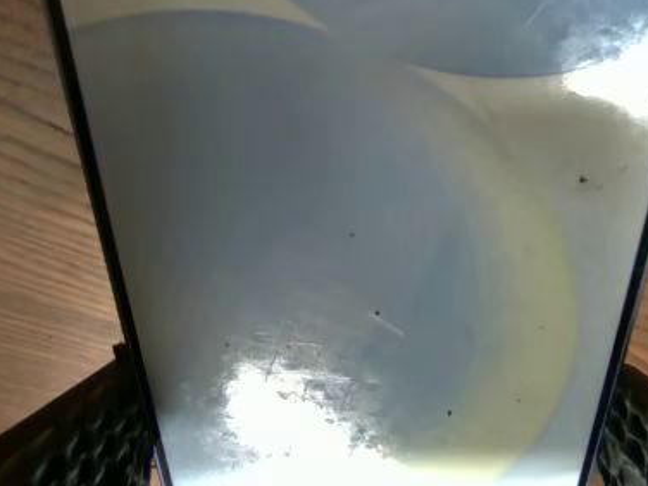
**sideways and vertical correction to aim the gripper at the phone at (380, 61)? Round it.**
Translate 0.00 meters to the right and 0.06 meters up.

